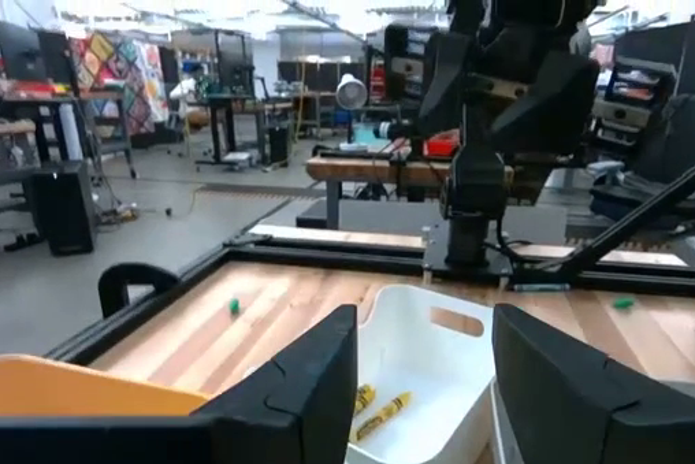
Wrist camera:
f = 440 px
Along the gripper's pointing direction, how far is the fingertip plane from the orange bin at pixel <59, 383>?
approx. 14.9 centimetres
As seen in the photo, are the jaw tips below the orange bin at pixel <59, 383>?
no
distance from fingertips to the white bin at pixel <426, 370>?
approx. 32.2 centimetres
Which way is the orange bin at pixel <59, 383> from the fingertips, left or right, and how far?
left 23.2 centimetres
